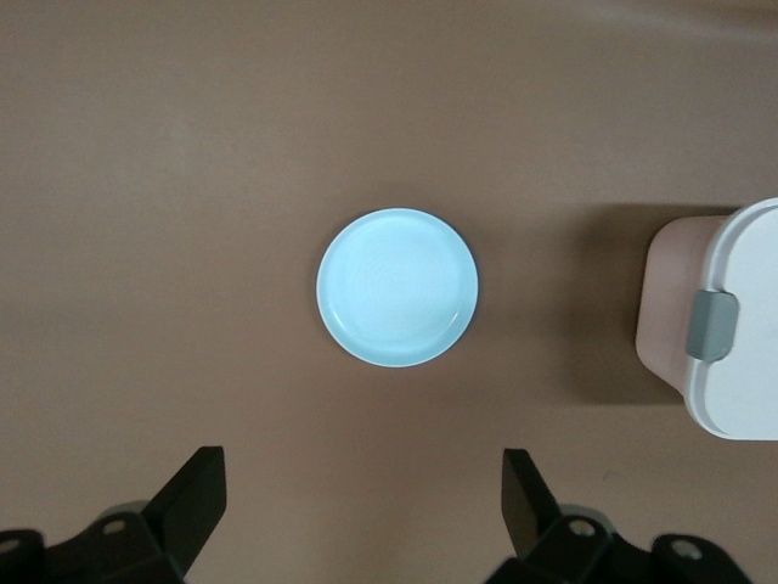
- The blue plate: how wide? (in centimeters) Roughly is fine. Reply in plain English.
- The estimated width of the blue plate is 18cm.
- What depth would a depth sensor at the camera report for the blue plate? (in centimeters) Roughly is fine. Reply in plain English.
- Along the camera's viewing axis, the blue plate is 56cm out.
